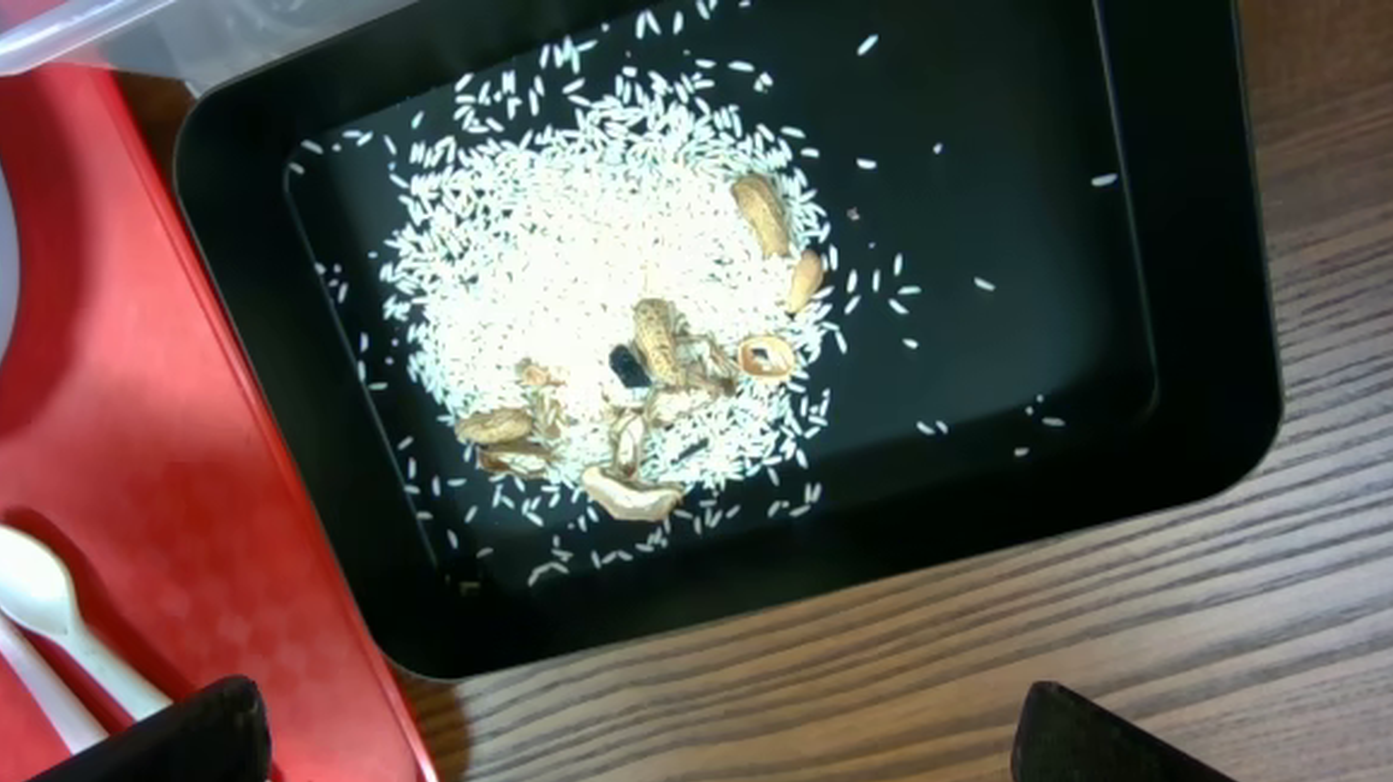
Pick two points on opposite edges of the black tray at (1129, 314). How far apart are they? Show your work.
Actual size ≈ 28.4 cm
Edges: (239, 340), (1273, 340)
Size in the image = 1273 - 239 = 1034 px
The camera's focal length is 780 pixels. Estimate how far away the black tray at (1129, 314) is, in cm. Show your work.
Depth = focal length × actual size / size in the image = 780 × 28.4 / 1034 = 21.4 cm
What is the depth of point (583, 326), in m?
0.250
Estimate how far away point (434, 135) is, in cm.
24.2
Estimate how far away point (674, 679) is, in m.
0.287
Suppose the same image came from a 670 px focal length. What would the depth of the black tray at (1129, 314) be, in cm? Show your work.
Depth = focal length × actual size / size in the image = 670 × 28.4 / 1034 = 18.4 cm
